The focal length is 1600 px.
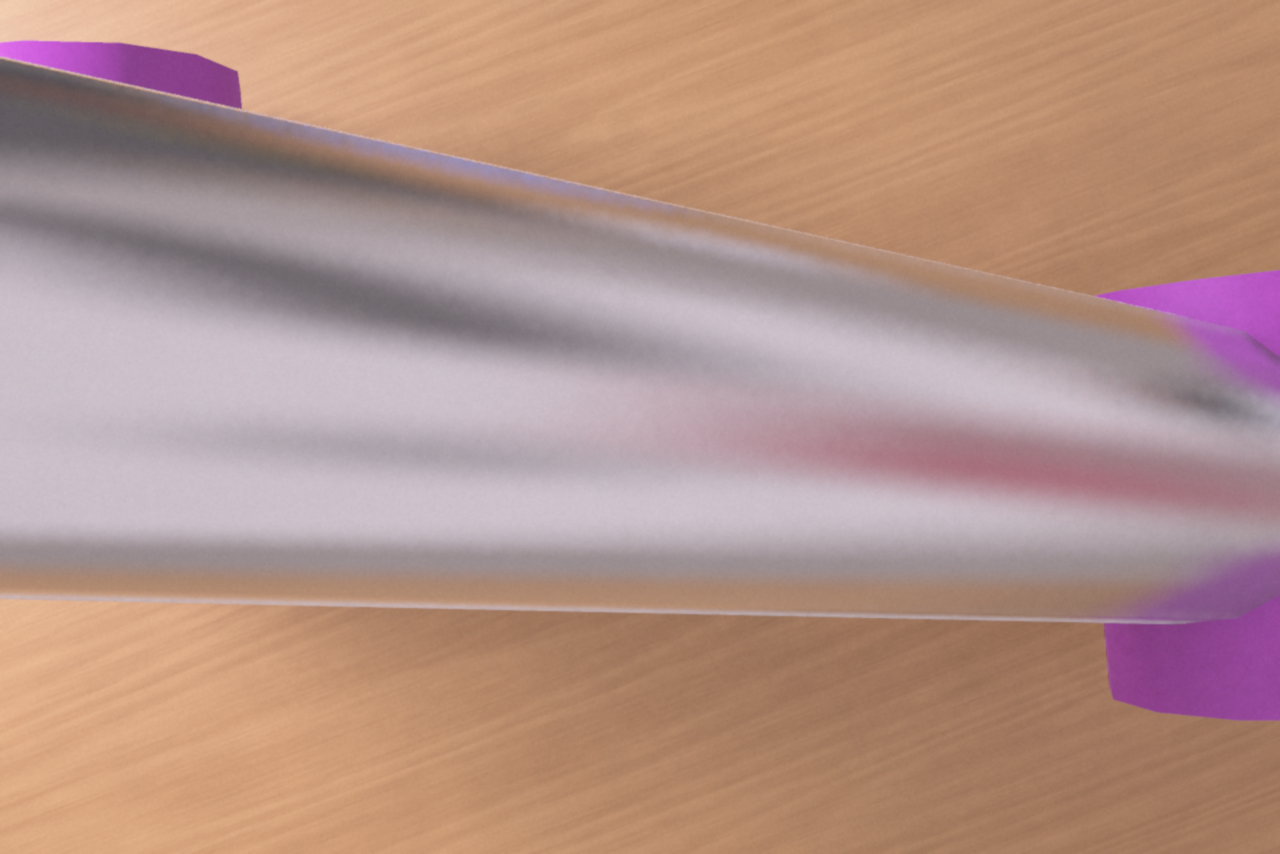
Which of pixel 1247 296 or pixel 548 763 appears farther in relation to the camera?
pixel 548 763

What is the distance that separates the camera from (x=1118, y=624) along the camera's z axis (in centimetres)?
38.1

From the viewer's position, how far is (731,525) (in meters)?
0.24

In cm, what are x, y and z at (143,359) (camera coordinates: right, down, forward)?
(-5.7, -0.8, 18.3)

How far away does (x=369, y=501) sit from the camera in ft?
0.68

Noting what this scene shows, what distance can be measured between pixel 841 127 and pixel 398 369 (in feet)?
1.00

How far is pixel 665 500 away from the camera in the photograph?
23.3 centimetres

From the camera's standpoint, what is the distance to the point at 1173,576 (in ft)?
1.04

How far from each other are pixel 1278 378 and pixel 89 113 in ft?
0.81

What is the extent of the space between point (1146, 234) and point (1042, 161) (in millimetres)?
38

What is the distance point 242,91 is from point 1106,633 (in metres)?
0.29

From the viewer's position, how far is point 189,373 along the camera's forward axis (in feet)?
0.61

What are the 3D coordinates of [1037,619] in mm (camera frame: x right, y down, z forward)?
(81, 39, 327)

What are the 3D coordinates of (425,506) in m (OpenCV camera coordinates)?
(-0.028, 0.010, 0.211)

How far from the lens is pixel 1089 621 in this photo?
339mm

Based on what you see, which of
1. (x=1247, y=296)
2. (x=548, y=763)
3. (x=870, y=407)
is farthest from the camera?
(x=548, y=763)

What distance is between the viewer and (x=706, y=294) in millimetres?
237

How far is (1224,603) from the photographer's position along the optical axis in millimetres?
339

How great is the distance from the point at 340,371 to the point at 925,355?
4.22 inches

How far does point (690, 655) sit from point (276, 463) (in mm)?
299

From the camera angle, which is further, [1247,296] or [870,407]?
[1247,296]

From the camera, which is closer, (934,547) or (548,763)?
(934,547)

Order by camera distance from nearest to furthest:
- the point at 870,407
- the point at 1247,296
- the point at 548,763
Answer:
the point at 870,407 < the point at 1247,296 < the point at 548,763
